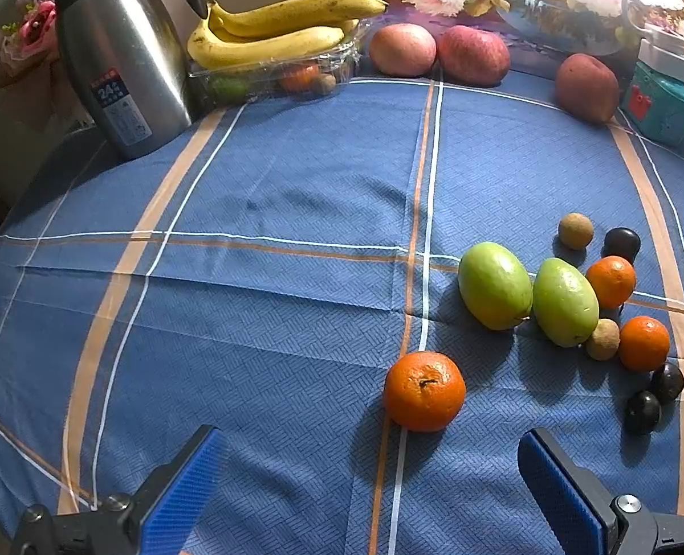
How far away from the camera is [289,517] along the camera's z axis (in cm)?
14.7

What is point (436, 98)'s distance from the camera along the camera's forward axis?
0.31m

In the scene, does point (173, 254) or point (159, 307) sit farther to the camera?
point (173, 254)

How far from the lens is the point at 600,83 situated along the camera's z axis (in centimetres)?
24.2

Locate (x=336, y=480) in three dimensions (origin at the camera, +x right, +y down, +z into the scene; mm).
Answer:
(-4, 102, 155)

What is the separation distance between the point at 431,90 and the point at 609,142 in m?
0.19

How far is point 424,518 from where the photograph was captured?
140 millimetres

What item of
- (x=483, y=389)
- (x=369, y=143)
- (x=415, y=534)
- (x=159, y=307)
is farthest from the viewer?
(x=369, y=143)

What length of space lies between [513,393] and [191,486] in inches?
6.41

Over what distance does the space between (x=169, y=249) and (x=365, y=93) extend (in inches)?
9.37

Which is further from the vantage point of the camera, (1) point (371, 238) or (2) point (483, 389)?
(1) point (371, 238)

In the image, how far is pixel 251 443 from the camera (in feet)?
0.56

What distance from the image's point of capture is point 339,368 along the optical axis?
0.19m

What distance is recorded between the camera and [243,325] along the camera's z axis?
208 millimetres

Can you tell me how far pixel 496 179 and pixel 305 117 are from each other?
0.18 m

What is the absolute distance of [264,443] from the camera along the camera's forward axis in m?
0.17

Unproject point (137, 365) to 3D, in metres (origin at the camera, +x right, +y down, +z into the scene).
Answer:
(-0.141, 0.055, 0.204)

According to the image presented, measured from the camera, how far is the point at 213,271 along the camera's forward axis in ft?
0.76

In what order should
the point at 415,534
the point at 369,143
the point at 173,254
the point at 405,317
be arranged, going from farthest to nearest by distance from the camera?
1. the point at 369,143
2. the point at 173,254
3. the point at 405,317
4. the point at 415,534

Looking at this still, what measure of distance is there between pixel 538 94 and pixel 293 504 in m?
0.44

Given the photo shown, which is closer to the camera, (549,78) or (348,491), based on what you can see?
(348,491)

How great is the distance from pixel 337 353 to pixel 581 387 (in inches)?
5.73

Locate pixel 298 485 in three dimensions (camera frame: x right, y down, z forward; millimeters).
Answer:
(-24, 106, 156)
